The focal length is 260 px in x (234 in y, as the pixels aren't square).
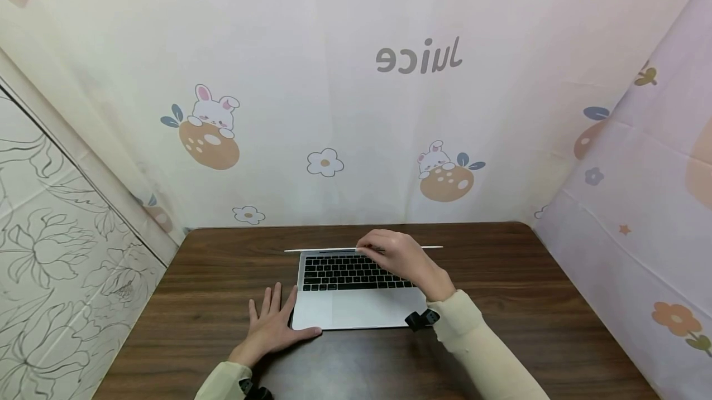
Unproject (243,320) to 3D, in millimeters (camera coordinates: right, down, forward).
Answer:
(-244, 291, 557)

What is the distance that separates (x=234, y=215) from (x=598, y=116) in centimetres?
85.9

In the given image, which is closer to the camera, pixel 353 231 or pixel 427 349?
pixel 427 349

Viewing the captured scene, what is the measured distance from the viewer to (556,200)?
67.7 cm

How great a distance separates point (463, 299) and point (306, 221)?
1.547 ft

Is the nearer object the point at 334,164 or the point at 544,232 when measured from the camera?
the point at 334,164

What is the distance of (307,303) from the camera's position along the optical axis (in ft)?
1.882

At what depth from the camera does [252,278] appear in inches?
24.76

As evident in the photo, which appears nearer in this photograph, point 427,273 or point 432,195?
point 427,273

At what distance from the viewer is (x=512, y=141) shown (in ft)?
1.915

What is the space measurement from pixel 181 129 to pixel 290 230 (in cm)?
39.5

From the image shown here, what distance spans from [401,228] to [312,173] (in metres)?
0.316

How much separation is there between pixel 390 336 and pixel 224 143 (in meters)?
0.561

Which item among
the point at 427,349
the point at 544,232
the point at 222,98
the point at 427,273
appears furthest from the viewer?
the point at 544,232

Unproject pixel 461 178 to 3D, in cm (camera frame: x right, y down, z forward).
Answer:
(26.4, -6.0, 66.3)

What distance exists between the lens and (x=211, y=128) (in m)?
0.509

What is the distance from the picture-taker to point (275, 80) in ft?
1.513

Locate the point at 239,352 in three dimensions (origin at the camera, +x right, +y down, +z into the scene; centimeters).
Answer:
(-20.1, 29.2, 44.2)

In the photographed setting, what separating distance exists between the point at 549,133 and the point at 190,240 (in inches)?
36.62

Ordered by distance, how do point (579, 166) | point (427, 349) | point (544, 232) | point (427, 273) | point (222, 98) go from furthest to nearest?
point (544, 232) > point (579, 166) > point (427, 349) > point (222, 98) > point (427, 273)

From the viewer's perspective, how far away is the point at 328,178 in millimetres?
643

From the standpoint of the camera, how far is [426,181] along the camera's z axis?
0.676 meters

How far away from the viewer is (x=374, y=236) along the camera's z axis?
1.510ft
